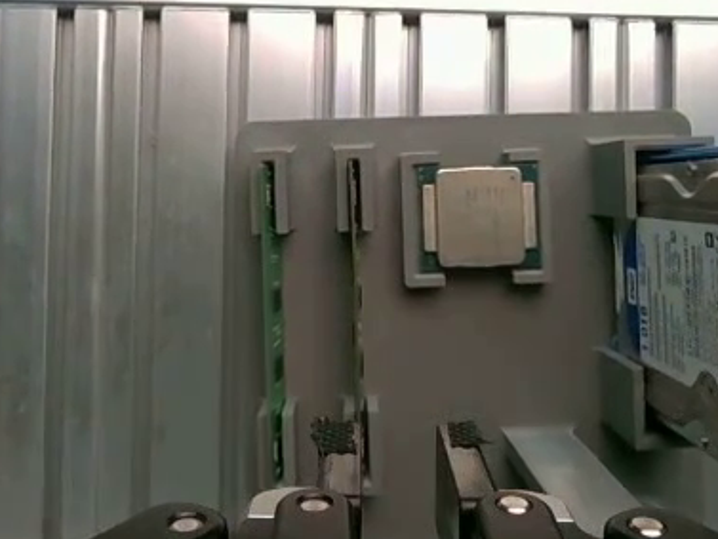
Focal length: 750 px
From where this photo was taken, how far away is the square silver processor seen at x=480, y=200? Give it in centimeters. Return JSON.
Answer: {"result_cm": 32.4}
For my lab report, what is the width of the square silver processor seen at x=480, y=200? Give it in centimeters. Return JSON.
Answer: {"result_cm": 3.8}
